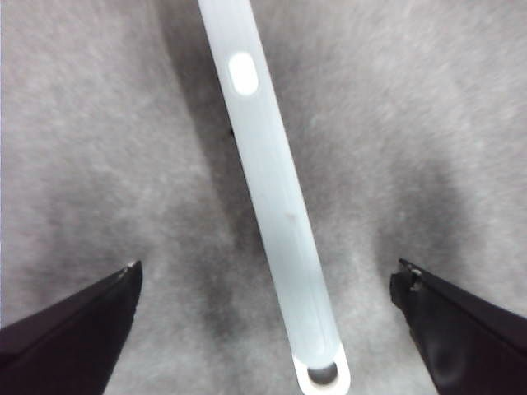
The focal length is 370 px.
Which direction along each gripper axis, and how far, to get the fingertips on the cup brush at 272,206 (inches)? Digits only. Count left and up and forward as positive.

+0.0, +0.7, +1.0

